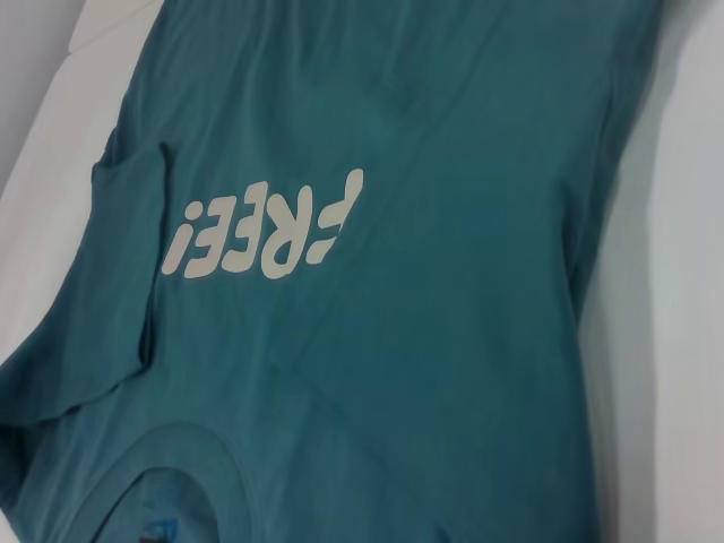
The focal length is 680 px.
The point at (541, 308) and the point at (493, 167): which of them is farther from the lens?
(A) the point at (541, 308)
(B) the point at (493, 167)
B
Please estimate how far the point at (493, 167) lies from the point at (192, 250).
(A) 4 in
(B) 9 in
B
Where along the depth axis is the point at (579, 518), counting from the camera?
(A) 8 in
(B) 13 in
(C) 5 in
A
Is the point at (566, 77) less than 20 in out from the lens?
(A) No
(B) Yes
B
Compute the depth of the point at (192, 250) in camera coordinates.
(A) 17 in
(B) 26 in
A
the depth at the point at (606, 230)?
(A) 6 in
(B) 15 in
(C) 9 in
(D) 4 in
C
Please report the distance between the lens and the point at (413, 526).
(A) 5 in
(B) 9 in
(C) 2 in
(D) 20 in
B
